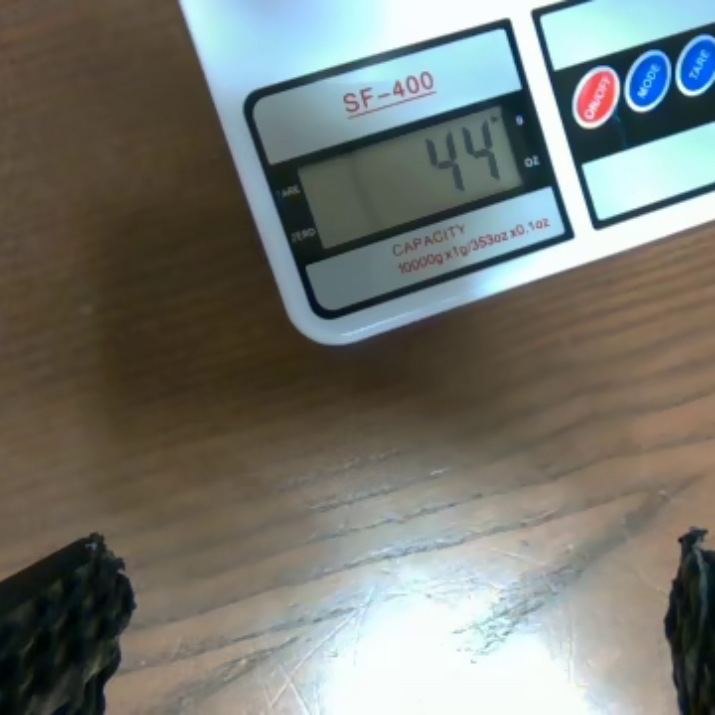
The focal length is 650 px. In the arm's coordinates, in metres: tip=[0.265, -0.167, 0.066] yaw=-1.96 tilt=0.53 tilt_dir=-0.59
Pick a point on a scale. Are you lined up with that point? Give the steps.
Scale: at (481, 142)
Going straight down, the gripper lands at: (367, 507)
Gap right in the picture ≈ 0.025 m
Gap up in the picture ≈ 0.089 m
Picture right, in the arm's axes = (cos(yaw), sin(yaw)) = (cos(-1.96), sin(-1.96)) = (-0.379, -0.925)
Picture up, in the arm's axes = (-sin(yaw), cos(yaw)) = (0.925, -0.379)
Move = gap right · picture right + gap up · picture up = 0.025 · (-0.379, -0.925) + 0.089 · (0.925, -0.379) = (0.073, -0.057) m
Target = tip + move = (0.265, -0.167) + (0.073, -0.057) = (0.338, -0.224) m
Length of the move = √(0.073² + (-0.057)²) = 0.093 m
Lined up (within 0.02 m)? 0.093 ≥ 0.02, so no
